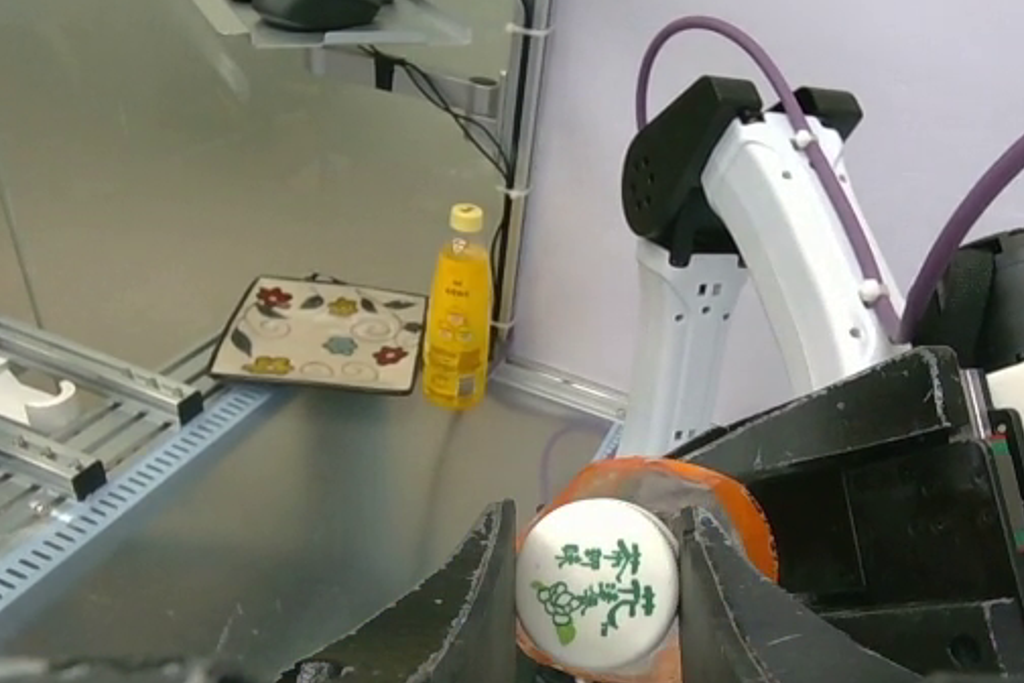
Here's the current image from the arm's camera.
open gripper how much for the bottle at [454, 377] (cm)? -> Roughly 6.2 centimeters.
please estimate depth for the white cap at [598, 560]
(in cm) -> Estimated at 11.0 centimeters.
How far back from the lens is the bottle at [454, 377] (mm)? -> Approximately 847 millimeters.
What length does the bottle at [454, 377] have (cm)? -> 21.9 centimeters or so.
